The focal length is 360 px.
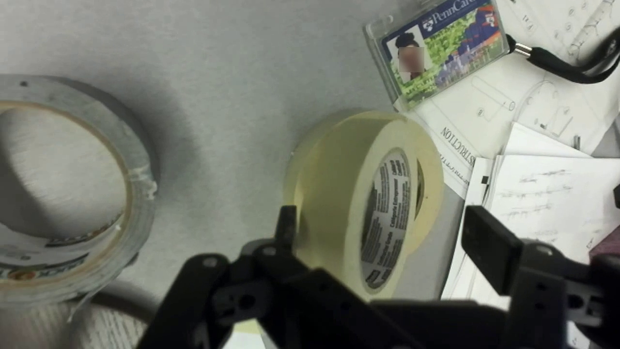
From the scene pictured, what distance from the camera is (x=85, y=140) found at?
0.20 meters

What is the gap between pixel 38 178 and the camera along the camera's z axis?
19.9 cm

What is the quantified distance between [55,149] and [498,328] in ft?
0.74

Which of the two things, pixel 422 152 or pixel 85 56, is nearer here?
pixel 85 56

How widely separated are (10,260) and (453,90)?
0.983ft

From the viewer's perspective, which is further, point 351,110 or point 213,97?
point 351,110

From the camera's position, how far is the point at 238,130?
22.9 centimetres

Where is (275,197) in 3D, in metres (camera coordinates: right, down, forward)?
(-0.025, 0.015, 0.247)

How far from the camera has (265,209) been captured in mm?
247

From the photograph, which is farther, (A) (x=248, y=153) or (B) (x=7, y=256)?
(A) (x=248, y=153)

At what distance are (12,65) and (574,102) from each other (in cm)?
42.4

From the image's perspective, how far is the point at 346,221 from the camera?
15.3cm

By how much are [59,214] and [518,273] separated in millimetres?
231

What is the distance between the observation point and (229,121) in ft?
0.74

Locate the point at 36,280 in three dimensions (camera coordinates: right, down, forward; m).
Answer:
(-0.128, 0.049, 0.165)

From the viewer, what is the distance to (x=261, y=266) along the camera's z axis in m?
0.11

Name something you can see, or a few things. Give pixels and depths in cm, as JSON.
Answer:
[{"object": "masking tape", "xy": [329, 194], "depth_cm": 16.1}, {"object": "holder", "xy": [441, 48], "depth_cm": 25.7}]

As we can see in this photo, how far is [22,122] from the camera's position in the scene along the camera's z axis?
18.9cm
